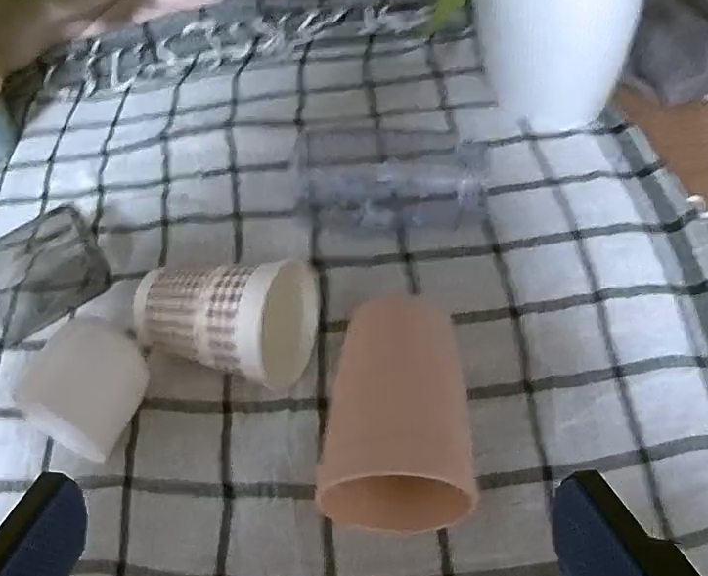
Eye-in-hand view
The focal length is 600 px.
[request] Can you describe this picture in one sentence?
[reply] Several cups and similar containers lie on their sides on a checked cloth, with a white pot-like object standing behind them and gripper fingers showing at the bottom corners.
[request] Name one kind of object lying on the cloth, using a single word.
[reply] Cup
[request] The brown-checked paper cup seen at (227, 317) is how far from the camera? Round it. Don't use digits.
[reply] Thirty-one centimetres.
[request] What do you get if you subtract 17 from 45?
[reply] Twenty-eight
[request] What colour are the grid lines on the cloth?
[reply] Dark grey
